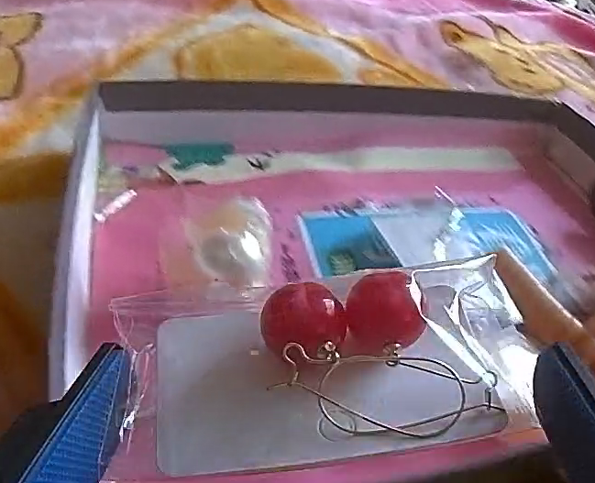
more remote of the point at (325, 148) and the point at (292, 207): point at (325, 148)
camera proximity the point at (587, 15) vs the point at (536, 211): point at (536, 211)
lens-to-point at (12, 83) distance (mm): 337
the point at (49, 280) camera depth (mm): 215
